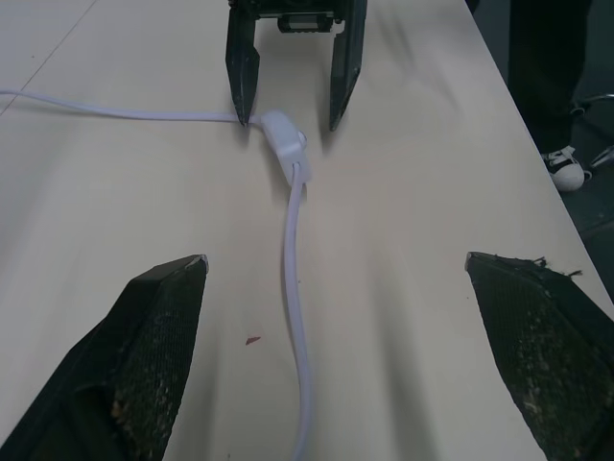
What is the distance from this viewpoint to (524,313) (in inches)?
3.02

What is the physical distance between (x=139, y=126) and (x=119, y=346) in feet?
0.794

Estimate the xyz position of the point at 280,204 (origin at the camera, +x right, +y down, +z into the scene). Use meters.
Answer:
(-0.015, -0.016, 0.219)

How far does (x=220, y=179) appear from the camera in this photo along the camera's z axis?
9.13 inches

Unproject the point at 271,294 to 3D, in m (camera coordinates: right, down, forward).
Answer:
(-0.018, 0.030, 0.185)

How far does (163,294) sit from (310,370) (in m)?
0.106

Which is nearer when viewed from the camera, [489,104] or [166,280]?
[166,280]

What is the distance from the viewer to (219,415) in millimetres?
155

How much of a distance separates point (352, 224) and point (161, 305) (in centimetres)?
14.7

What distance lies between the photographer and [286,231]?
203 millimetres

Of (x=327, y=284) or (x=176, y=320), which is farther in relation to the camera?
(x=327, y=284)

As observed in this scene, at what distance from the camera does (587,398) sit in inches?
2.40

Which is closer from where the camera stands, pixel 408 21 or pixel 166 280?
pixel 166 280

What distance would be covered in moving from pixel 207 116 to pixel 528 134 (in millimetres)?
217

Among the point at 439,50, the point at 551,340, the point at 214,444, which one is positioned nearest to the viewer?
the point at 551,340

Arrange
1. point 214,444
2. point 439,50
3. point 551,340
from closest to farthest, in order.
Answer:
point 551,340 → point 214,444 → point 439,50

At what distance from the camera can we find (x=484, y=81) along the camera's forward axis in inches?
11.07

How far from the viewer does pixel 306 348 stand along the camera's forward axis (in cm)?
16.9

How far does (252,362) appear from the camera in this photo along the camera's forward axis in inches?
6.54

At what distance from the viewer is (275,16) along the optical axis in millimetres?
230

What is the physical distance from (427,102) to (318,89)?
79 mm

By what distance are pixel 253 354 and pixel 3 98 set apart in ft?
0.947

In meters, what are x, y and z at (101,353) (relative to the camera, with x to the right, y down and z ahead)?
(-0.033, 0.020, 0.060)
